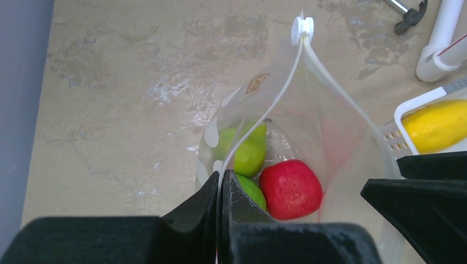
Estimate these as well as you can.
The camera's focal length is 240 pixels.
Query: If a push sent the yellow fruit at pixel (435, 126) sliding away from the red fruit at pixel (291, 188), which direction would it head from the camera's viewpoint, right or left?
A. left
B. right
Result: B. right
Query: If a pointer landed on the red fruit at pixel (291, 188) when it was meant for the yellow fruit at pixel (435, 126), which direction would correct it, left or right?
A. right
B. left
Result: A. right
Query: With pixel rows counted downward from the top edge, which has the larger row number, the red fruit at pixel (291, 188) or the yellow fruit at pixel (435, 126)?
A. the yellow fruit
B. the red fruit
Result: B. the red fruit
